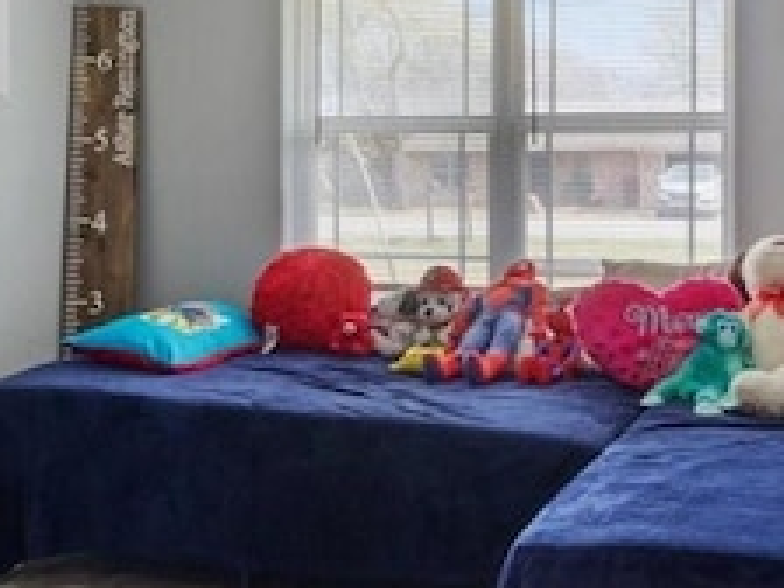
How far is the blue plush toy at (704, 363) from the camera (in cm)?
312.9
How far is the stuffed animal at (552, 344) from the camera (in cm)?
343.2
